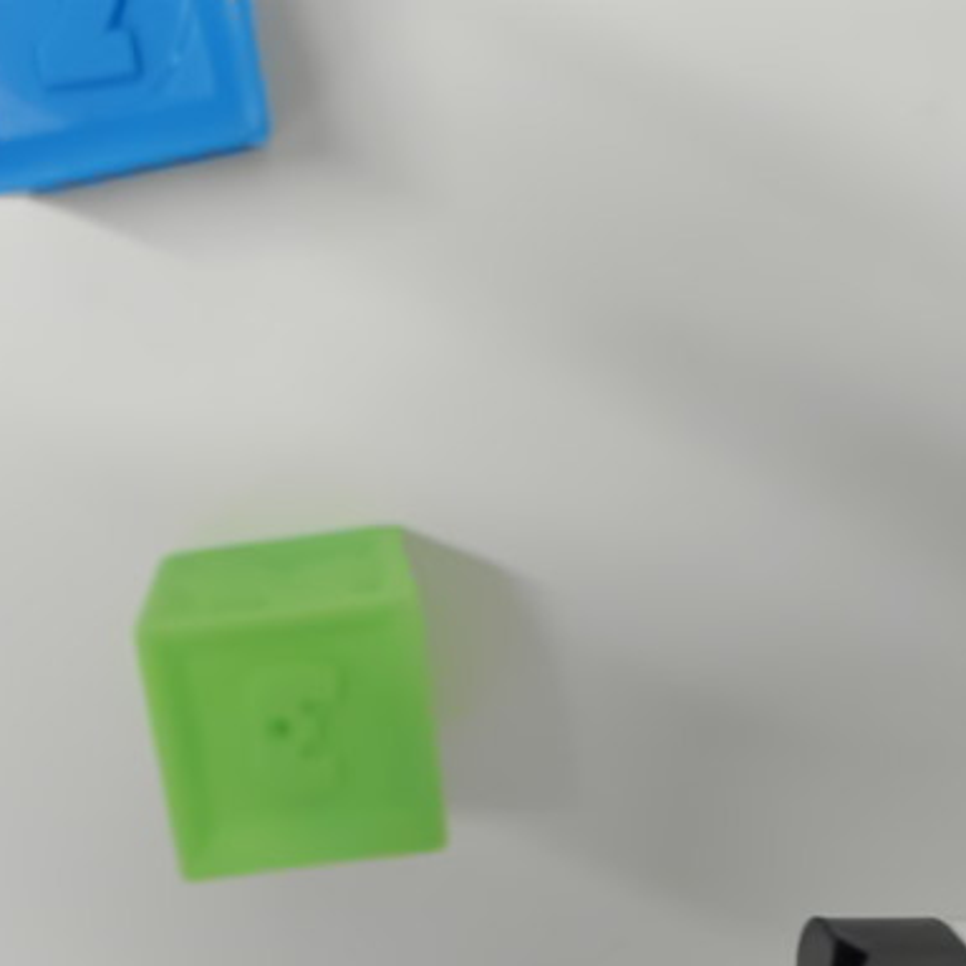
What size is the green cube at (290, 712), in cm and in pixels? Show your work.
Physical span: about 7.0 cm
Opposite edges: (269, 543), (309, 864)
Span in the image = sqrt((309 - 269)^2 + (864 - 543)^2) = 323 px
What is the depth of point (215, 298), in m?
0.27
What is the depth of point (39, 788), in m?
0.30
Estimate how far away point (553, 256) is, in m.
0.27
